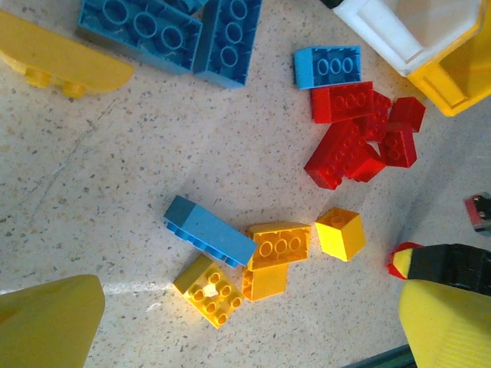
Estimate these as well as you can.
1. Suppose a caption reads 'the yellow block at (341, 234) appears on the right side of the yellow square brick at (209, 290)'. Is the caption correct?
yes
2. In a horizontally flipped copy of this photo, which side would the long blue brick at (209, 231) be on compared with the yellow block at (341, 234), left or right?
right
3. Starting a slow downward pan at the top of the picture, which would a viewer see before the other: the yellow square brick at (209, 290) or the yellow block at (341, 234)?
the yellow block
